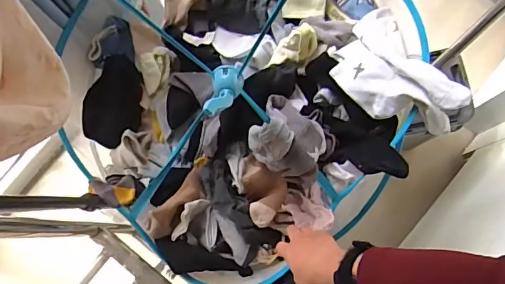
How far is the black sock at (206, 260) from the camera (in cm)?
76.0
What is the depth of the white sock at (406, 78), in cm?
66.4
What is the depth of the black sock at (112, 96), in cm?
83.3
